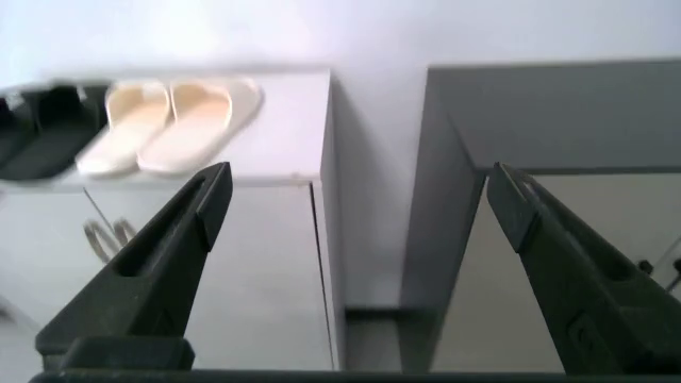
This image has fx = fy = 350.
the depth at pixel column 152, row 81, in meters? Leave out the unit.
0.526

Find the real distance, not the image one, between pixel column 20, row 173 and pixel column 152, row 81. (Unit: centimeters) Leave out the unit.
22.5

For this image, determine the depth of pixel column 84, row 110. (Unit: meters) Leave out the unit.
0.470

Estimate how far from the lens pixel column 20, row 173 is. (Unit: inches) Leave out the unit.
14.4

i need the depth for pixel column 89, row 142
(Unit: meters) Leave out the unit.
0.410

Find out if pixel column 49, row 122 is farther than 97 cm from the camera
Nope.

